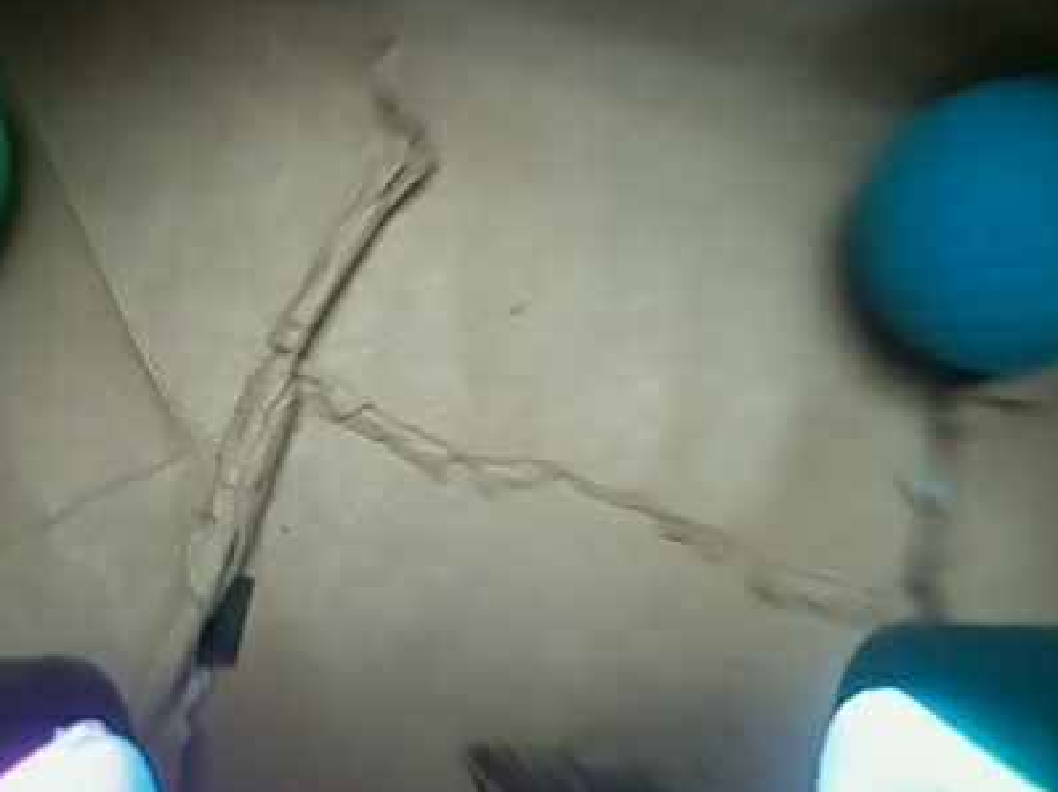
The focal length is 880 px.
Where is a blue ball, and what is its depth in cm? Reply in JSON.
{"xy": [1024, 221], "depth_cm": 10.8}
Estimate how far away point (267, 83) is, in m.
0.139
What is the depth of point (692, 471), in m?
0.134
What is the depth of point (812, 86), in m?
0.139
